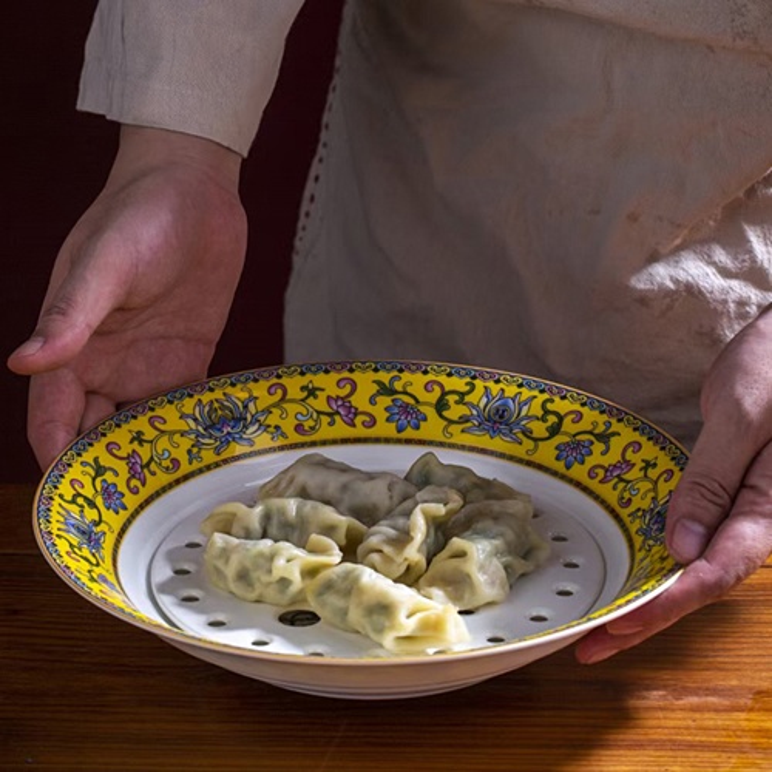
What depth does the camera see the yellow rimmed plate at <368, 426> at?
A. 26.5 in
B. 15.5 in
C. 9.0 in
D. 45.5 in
D
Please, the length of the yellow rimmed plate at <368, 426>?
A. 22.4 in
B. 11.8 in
B
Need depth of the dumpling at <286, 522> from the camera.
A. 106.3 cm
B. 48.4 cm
A
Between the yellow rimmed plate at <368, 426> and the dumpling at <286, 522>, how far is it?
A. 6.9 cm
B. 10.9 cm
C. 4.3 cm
B
